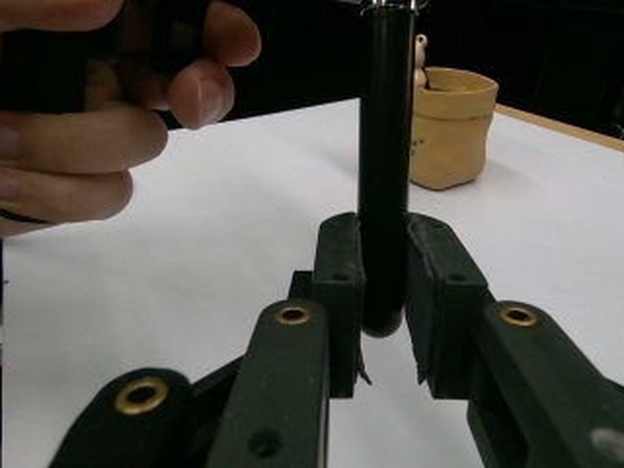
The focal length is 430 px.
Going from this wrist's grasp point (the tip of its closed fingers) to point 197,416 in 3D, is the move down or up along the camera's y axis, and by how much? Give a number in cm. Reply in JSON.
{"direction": "down", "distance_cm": 1.9}

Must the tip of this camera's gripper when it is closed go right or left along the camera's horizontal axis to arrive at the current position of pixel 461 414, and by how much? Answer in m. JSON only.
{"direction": "right", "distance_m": 0.041}

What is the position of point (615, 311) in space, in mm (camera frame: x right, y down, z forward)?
(156, 40, 206)

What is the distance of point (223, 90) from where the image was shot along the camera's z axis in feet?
0.400

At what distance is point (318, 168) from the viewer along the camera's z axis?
14.22 inches

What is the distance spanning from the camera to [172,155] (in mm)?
394

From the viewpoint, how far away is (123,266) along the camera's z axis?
0.254 m

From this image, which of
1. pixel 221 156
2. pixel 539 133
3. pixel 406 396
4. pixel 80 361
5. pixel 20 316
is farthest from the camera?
pixel 539 133

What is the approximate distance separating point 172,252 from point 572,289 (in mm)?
231

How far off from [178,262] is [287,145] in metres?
0.192

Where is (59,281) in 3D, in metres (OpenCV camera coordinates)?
(-0.139, 0.026, 0.244)

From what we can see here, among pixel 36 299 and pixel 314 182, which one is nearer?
pixel 36 299

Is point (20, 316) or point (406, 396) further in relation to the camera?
point (20, 316)

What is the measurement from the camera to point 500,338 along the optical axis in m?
0.062

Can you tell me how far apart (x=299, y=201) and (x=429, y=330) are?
0.244 metres

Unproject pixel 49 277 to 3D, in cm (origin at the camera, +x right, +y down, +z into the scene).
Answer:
(-14.6, 2.5, 24.8)

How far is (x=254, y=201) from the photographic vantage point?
31.5 cm

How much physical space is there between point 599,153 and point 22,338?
45.9cm

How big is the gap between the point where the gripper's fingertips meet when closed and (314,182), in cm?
23.4

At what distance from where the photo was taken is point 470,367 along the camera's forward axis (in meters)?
0.072

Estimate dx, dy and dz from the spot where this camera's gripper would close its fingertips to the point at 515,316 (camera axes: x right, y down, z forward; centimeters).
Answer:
(1.6, 0.7, -4.4)

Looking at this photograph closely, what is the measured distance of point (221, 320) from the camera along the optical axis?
21.3 centimetres

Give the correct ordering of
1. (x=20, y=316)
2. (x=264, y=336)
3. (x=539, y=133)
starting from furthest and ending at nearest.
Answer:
(x=539, y=133) → (x=20, y=316) → (x=264, y=336)

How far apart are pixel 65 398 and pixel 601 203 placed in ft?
1.151

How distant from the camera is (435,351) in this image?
0.075 m

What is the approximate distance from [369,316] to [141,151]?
0.091 m

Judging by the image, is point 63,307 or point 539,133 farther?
point 539,133
